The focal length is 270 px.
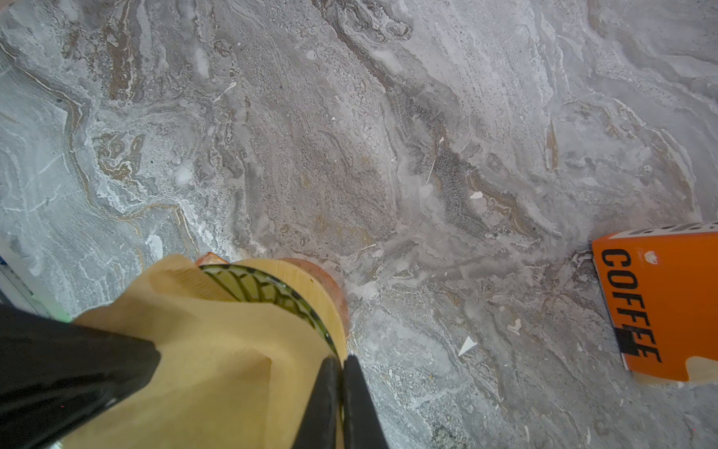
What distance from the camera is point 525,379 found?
258 mm

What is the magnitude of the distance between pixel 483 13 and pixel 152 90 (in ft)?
1.185

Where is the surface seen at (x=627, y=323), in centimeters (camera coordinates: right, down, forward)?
(23.5, 8.1, 25.9)

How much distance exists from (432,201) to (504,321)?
122mm

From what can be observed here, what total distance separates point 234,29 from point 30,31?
8.32 inches

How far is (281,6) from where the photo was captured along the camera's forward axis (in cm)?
28.2

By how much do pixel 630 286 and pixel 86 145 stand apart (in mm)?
512

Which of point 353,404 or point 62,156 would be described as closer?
point 353,404

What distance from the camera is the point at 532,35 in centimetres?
30.6

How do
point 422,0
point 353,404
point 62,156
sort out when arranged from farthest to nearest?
point 422,0 → point 62,156 → point 353,404

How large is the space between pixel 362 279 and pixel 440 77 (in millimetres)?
213

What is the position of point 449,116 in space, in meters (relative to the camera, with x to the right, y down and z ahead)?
(0.092, -0.104, 0.284)

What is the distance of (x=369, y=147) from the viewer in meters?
0.271

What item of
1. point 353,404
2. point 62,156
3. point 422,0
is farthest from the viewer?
point 422,0

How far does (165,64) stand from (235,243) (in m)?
0.191

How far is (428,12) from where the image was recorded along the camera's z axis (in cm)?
29.8

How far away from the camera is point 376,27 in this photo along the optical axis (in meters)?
0.290

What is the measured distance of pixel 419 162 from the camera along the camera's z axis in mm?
274

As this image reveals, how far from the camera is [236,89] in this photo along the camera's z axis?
26.5 centimetres

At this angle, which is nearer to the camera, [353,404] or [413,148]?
[353,404]

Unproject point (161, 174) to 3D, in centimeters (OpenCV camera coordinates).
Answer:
(-19.2, -4.5, 24.7)

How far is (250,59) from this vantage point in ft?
0.888
